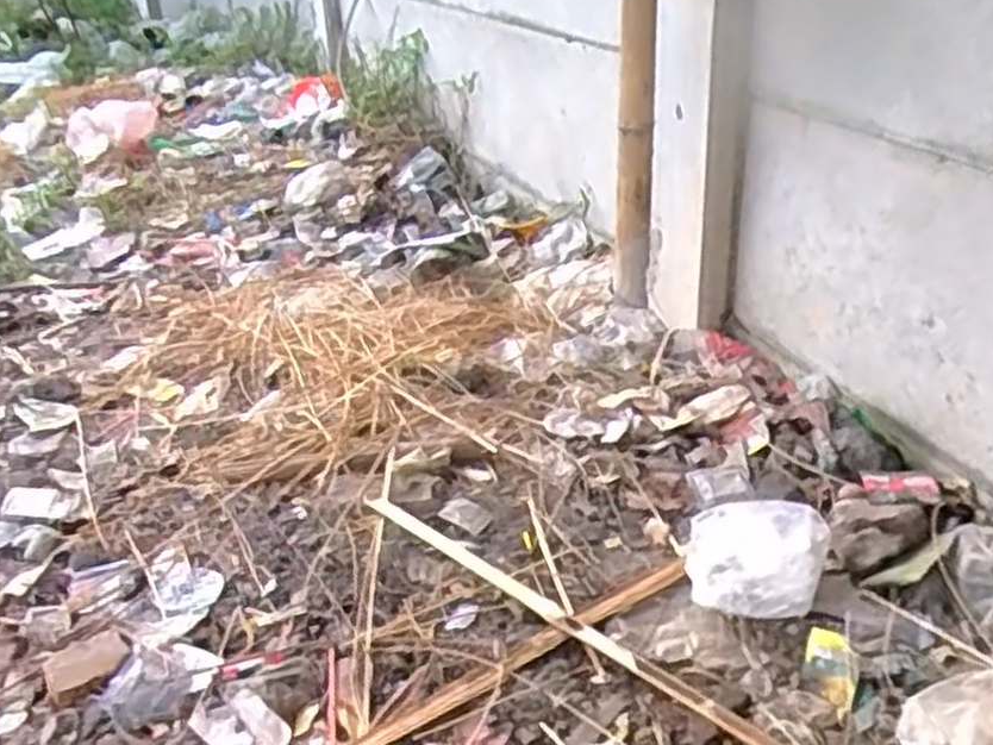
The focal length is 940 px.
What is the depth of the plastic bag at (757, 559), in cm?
117.5
